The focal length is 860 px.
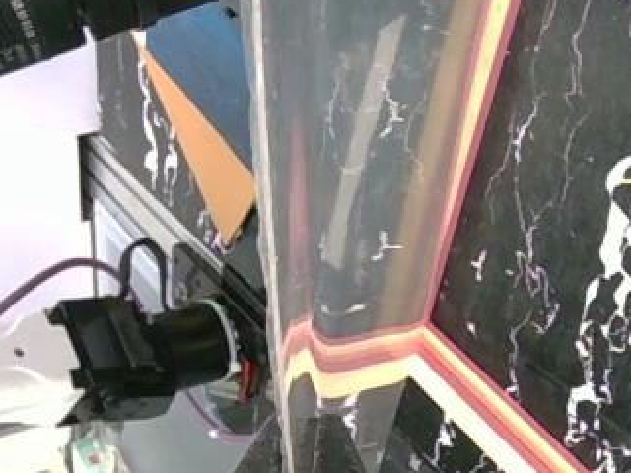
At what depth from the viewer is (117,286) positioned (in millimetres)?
879

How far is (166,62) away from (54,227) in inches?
12.14

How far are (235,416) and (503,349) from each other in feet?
1.113

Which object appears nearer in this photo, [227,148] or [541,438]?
[541,438]

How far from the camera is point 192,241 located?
710 mm

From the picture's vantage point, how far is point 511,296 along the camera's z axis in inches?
15.78

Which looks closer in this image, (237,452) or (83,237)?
(237,452)

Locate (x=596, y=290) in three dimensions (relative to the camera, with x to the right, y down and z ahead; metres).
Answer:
(0.119, 0.023, 0.357)

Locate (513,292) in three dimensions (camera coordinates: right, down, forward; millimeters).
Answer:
(93, 27, 399)

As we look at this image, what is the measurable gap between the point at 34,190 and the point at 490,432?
60.4 cm

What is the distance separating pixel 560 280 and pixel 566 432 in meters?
0.072

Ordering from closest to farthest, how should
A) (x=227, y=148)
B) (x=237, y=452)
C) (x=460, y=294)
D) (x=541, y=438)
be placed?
(x=541, y=438) → (x=460, y=294) → (x=227, y=148) → (x=237, y=452)

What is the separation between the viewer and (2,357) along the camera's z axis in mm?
526

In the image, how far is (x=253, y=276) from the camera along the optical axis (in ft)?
2.071

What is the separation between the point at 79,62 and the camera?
0.813 m

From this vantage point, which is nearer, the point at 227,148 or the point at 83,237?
the point at 227,148

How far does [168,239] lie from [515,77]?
43.6 cm

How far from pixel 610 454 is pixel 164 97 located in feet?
1.470

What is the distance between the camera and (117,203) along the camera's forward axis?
0.843m

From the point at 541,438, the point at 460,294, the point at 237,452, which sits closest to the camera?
the point at 541,438

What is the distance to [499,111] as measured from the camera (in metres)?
0.388

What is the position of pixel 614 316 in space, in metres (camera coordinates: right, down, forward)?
(0.125, 0.033, 0.351)

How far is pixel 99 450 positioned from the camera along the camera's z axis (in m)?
1.027
